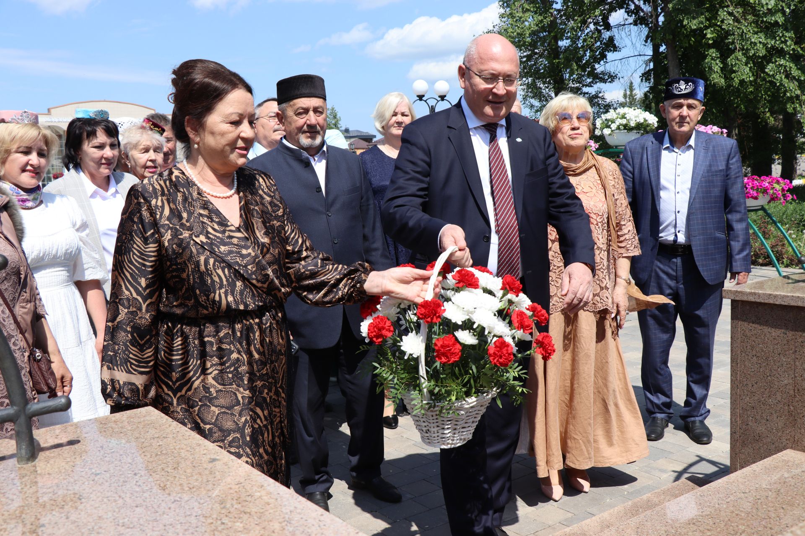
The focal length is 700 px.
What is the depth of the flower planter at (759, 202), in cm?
620.7
